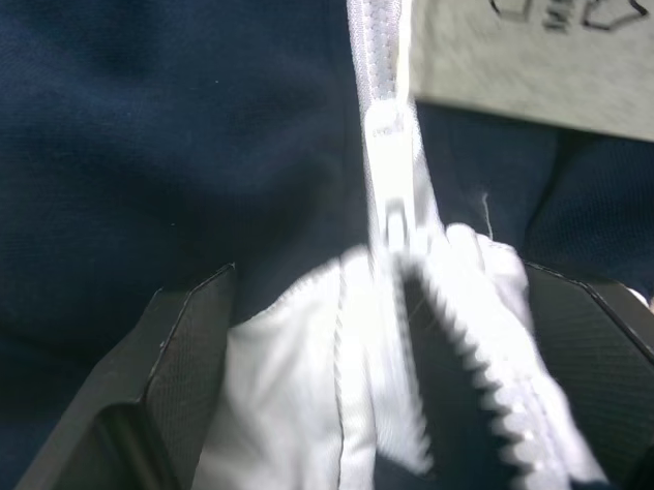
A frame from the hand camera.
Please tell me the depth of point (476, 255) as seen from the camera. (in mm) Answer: 92 mm
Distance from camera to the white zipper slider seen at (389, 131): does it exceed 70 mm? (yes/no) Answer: yes
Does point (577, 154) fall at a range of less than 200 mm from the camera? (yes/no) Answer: yes
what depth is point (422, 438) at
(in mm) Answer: 78 mm
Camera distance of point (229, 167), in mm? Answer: 88 mm
